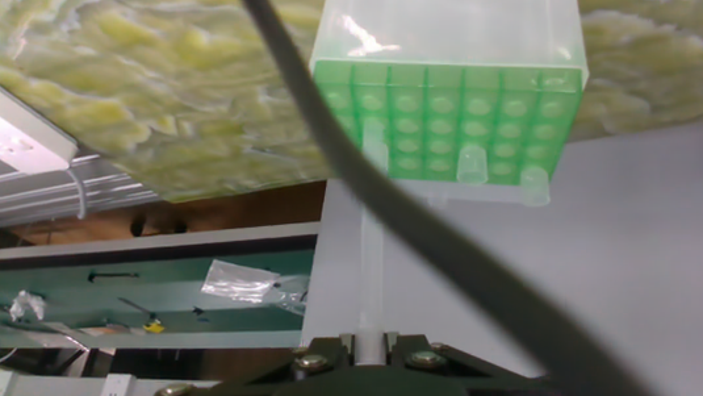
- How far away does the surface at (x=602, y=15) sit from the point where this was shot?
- 38.3 cm
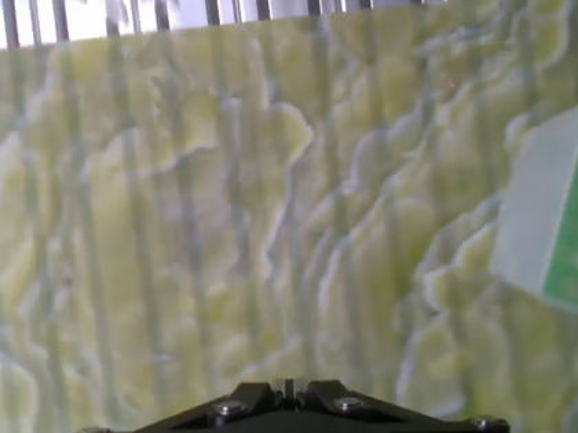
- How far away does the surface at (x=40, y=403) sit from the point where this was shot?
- 49.4 cm
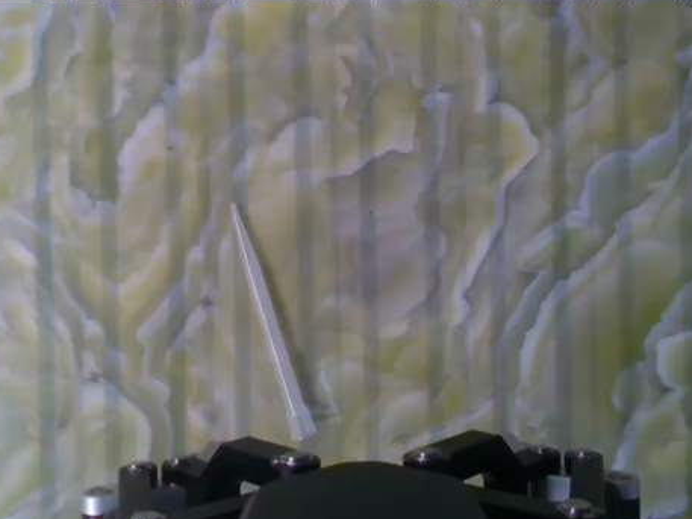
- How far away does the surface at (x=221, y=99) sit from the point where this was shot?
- 42.5 cm
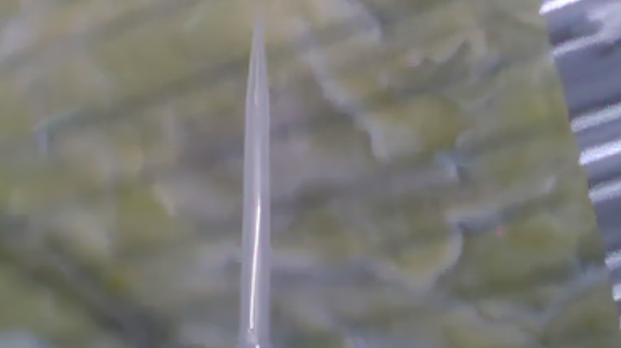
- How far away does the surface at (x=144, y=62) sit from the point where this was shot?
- 35.6 cm
